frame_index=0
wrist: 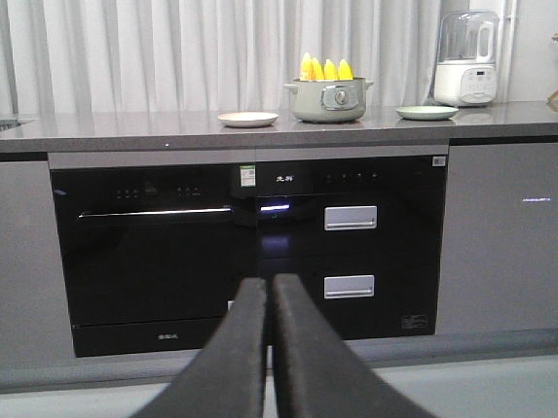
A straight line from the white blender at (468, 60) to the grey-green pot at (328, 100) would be 0.73 meters long.
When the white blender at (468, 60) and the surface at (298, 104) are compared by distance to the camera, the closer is the surface at (298, 104).
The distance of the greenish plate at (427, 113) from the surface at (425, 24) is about 0.63 meters.
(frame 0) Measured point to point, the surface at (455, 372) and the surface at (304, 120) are 1.00 meters apart.
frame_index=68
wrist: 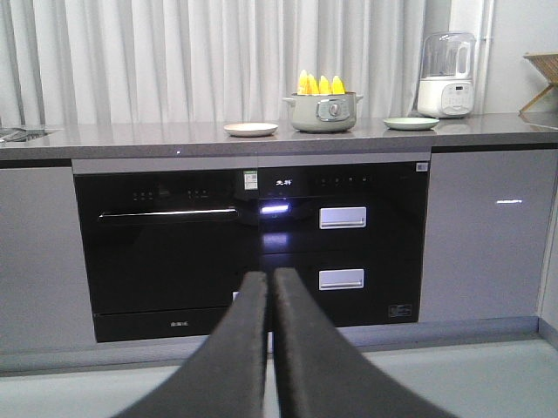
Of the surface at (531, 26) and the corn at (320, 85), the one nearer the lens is the corn at (320, 85).
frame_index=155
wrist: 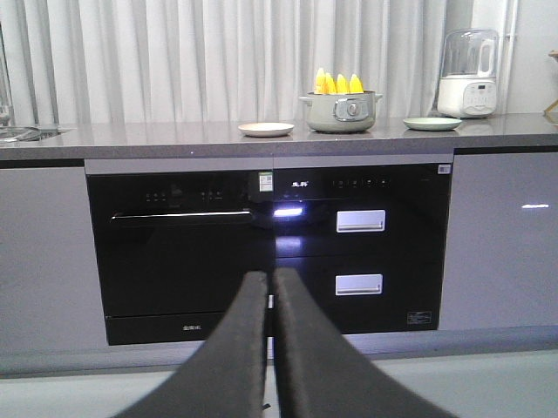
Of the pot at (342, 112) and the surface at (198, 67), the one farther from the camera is the surface at (198, 67).
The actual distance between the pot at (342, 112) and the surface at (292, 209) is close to 0.36 meters.
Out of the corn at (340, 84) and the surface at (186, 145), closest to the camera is the surface at (186, 145).
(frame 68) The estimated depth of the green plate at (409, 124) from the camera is 1.54 meters.
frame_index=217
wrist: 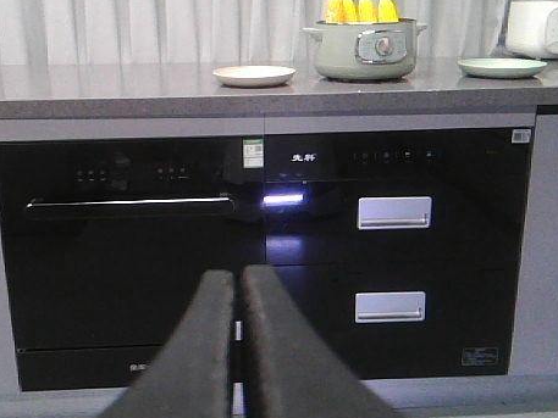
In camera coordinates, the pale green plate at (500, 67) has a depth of 1.42 meters.
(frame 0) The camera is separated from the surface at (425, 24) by 1.97 meters.
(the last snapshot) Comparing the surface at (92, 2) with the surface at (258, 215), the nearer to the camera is the surface at (258, 215).
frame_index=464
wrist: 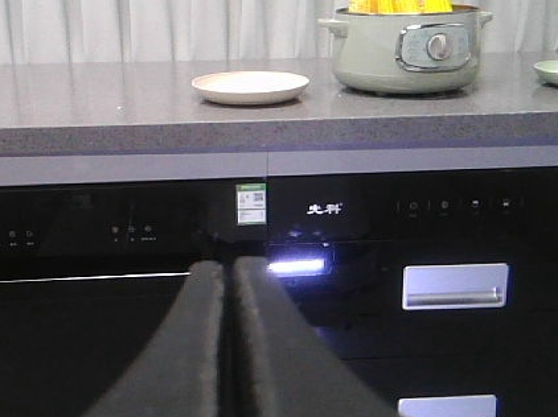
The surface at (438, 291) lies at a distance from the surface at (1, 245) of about 0.67 meters.
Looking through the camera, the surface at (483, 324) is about 1.10 meters away.
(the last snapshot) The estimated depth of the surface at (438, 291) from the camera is 1.07 meters.
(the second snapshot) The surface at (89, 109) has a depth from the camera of 1.96 meters.
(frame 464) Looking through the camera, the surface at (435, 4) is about 1.14 meters away.
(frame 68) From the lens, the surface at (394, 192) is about 1.50 meters away.
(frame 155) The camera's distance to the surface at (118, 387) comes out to 1.47 meters.
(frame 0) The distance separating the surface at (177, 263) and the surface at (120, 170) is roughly 0.33 meters.
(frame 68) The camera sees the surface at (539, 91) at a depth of 2.08 meters.
